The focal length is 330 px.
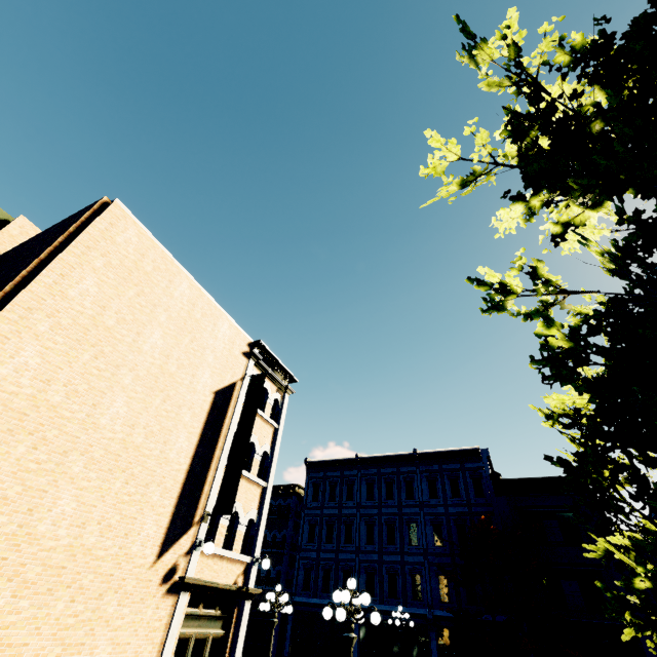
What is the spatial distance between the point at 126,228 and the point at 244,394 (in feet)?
23.3

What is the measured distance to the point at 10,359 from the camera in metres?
6.77

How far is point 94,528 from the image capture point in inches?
294

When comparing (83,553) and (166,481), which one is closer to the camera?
(83,553)

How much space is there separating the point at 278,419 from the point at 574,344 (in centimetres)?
1294

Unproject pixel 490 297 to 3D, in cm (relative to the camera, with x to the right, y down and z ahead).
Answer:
(255, -49, 518)

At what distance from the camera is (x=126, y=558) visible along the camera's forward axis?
7941mm

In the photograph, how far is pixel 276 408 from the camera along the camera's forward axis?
15.5 m

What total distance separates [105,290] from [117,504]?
550 cm

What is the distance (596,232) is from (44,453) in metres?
11.0

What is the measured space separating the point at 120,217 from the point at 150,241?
42.0 inches

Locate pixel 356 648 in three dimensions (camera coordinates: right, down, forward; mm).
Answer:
(1809, 20488, 21047)

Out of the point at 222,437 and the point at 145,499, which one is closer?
the point at 145,499

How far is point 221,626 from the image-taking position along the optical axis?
10.3 m

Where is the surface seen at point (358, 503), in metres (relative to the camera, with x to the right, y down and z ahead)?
(2.44, 14.10, 26.47)

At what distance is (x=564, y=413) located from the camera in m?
12.0

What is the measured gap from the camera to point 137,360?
9.33 meters

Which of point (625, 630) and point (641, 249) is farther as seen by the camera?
point (625, 630)

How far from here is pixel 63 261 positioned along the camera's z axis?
8.12m

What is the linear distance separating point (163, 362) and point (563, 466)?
13.1 meters

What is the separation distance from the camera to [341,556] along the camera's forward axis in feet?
80.9

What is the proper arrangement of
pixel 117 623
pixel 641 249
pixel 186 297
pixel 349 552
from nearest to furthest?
pixel 641 249 → pixel 117 623 → pixel 186 297 → pixel 349 552

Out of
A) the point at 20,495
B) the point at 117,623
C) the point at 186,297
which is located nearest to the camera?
the point at 20,495
